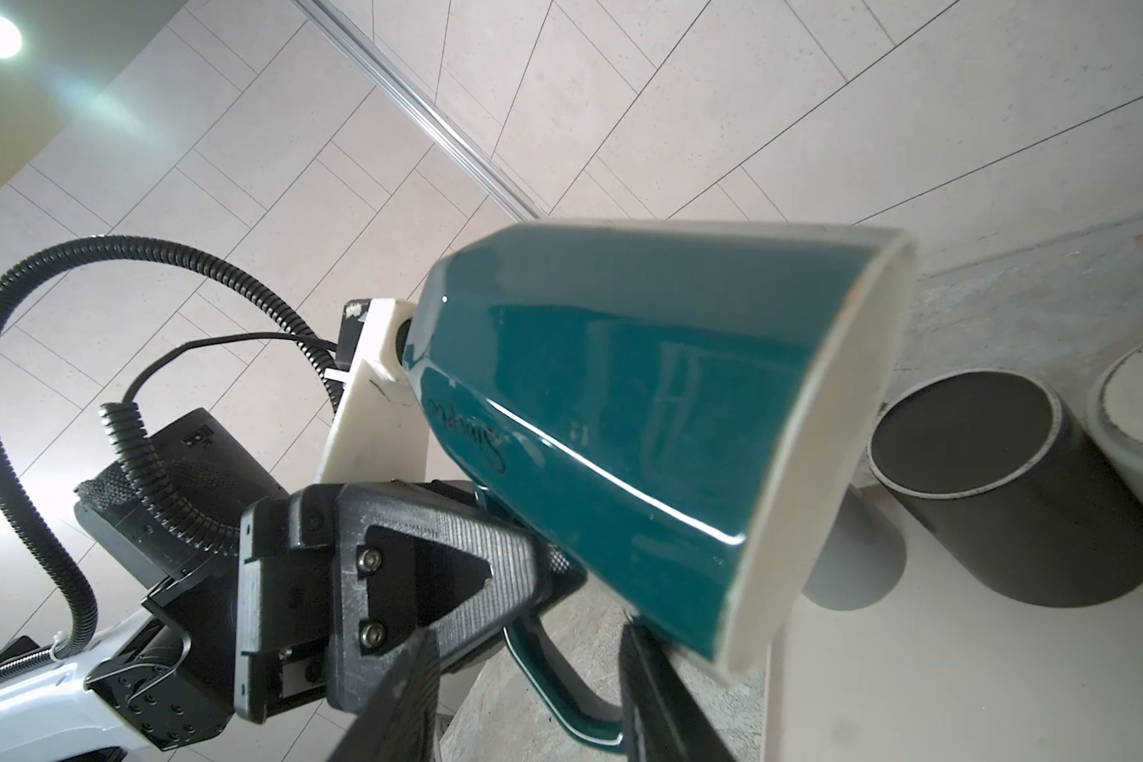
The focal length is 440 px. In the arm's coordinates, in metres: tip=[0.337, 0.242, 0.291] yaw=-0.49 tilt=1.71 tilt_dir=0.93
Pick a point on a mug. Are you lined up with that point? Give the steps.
Mug: at (647, 372)
Going straight down, the gripper lands at: (612, 722)
Gap right in the picture ≈ 0.058 m
Gap up in the picture ≈ -0.009 m, after correcting for the viewing angle (in raw pixels, the point is above the landing spot)
Picture right, in the arm's axes = (cos(yaw), sin(yaw)) = (cos(-0.49), sin(-0.49)) = (0.882, -0.471)
Picture up, in the arm's axes = (-sin(yaw), cos(yaw)) = (0.471, 0.882)
Move = gap right × picture right + gap up × picture up = 0.058 × (0.882, -0.471) + (-0.009) × (0.471, 0.882) = (0.047, -0.035) m
Goal = tip + move = (0.337, 0.242) + (0.047, -0.035) = (0.384, 0.207) m
Distance to move = √(0.047² + (-0.035)²) = 0.059 m
Lined up (within 0.02 m)? 0.059 ≥ 0.02, so no
